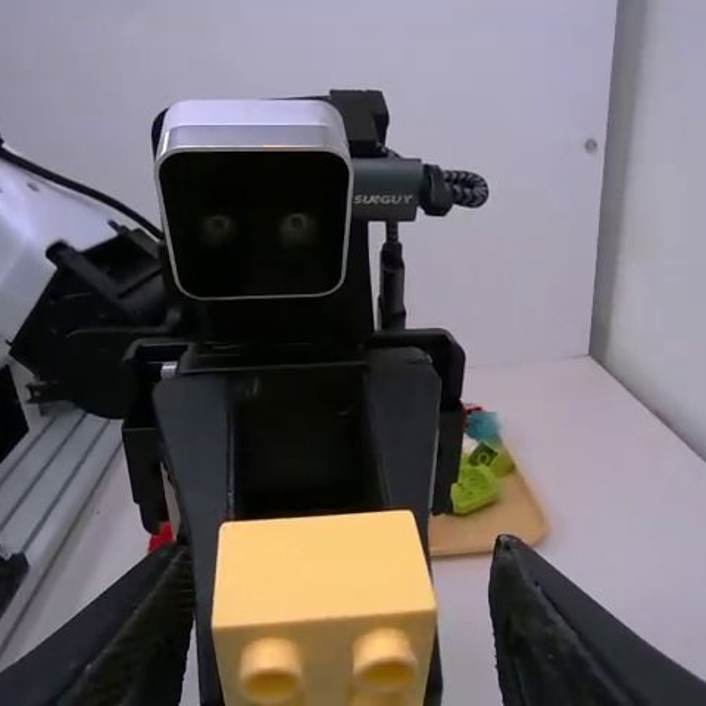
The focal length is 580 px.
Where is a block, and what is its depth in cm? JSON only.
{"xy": [322, 581], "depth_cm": 8.2}
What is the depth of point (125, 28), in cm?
67.1
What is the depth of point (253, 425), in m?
0.162
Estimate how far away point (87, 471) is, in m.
0.644
